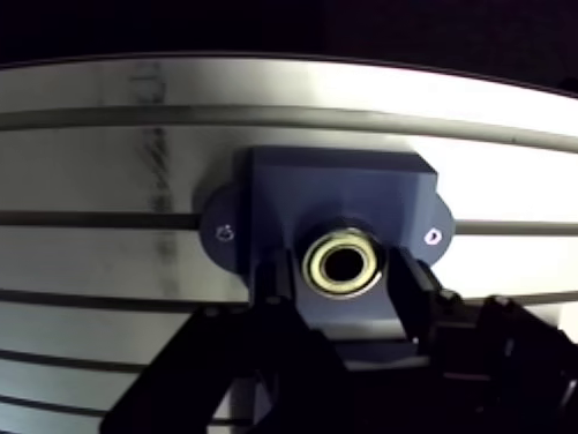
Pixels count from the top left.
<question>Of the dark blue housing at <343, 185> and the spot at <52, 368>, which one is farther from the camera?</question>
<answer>The spot at <52, 368></answer>
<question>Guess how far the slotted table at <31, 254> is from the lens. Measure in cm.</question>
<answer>19.9 cm</answer>
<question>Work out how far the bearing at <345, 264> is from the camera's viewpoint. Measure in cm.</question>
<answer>18.1 cm</answer>
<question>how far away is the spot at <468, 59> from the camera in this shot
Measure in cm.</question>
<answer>17.8 cm</answer>
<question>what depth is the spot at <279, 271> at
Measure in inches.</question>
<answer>6.1 in</answer>
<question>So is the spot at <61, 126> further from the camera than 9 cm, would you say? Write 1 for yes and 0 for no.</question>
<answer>1</answer>
